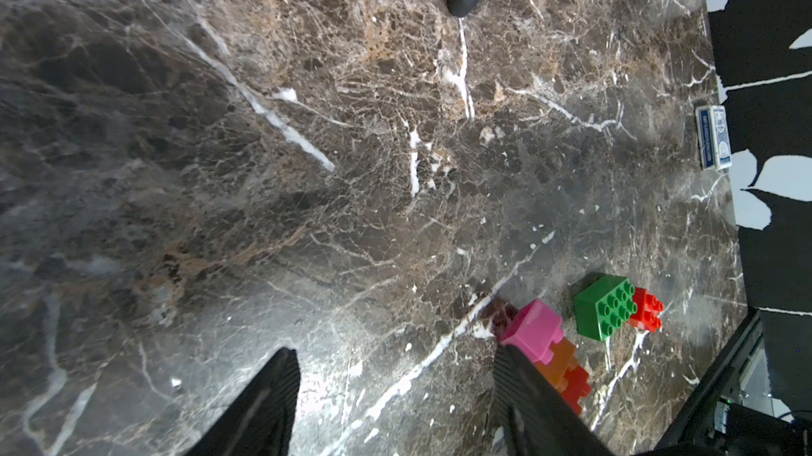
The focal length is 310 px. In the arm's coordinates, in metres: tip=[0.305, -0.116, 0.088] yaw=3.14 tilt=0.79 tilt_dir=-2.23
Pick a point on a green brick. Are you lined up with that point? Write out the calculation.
Green brick: pixel (605, 305)
Spot straight below the gripper: (316, 306)
Offset right in the picture ~ 0.243 m
Offset up in the picture ~ -0.026 m
Picture right, in the arm's axes = (cos(yaw), sin(yaw)) = (cos(3.14), sin(3.14)) = (-1.000, 0.002)
Picture up, in the arm's axes = (-sin(yaw), cos(yaw)) = (-0.002, -1.000)
Move = offset right * picture right + offset up * picture up = 0.243 * (-1.000, 0.002) + (-0.026) * (-0.002, -1.000) = (-0.243, 0.026) m
New position = tip + move = (0.305, -0.116) + (-0.243, 0.026) = (0.062, -0.090) m
Distance to move = sqrt((-0.243)**2 + 0.026**2) = 0.244 m
Lined up (within 0.02 m)? 0.244 >= 0.02, so no
